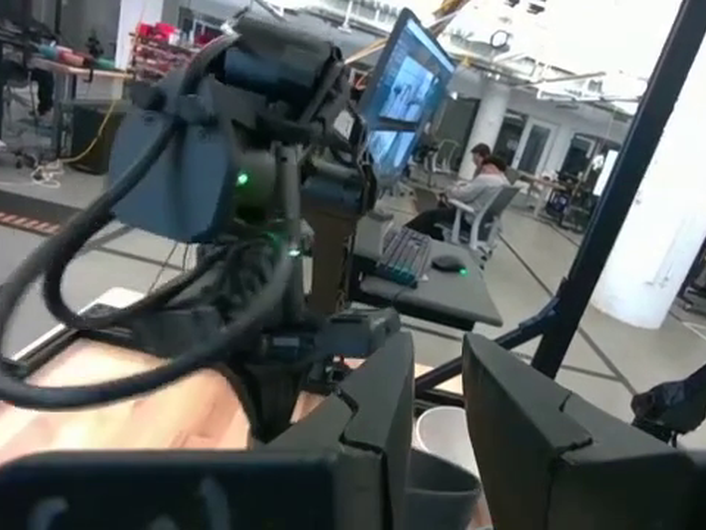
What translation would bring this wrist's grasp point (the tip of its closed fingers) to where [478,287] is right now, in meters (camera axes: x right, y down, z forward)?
(0.322, 0.041, 1.157)

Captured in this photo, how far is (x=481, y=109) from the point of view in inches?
190.99

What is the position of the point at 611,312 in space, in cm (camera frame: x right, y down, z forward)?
(230.9, 42.6, 405.2)

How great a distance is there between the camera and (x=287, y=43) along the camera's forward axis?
288mm

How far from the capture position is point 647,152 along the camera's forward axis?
61.8 centimetres

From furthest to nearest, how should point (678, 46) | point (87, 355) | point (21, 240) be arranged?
point (21, 240) > point (87, 355) > point (678, 46)

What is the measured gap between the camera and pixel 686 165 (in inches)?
139.77

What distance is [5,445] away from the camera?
559 mm

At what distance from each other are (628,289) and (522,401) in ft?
14.84

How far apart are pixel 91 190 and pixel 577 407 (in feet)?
13.71

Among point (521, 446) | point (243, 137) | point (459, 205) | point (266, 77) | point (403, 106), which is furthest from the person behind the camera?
point (459, 205)

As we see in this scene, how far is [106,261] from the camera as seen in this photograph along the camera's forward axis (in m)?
2.77

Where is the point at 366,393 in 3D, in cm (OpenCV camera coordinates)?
(0.2, 2.0, 7.4)

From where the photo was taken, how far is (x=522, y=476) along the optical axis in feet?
0.22

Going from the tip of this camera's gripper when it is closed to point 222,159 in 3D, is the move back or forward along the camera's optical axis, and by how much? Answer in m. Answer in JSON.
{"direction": "forward", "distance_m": 0.116}

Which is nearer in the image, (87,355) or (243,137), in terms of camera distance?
(243,137)

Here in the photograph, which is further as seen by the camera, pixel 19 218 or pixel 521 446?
pixel 19 218

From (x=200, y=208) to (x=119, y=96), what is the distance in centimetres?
479.1

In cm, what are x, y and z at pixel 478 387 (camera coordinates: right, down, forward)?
(2.3, 2.3, 8.7)

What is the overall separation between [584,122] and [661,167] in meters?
1.35

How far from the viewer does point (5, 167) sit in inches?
144.83

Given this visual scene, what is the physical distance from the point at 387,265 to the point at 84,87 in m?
3.96

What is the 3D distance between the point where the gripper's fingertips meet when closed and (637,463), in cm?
6.8

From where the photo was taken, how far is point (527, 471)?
0.07 metres

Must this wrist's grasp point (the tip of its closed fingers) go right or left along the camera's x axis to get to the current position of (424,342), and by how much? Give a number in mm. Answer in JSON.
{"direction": "right", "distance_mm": 404}

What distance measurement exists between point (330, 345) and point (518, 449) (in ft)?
0.71

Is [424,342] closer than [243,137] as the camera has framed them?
No
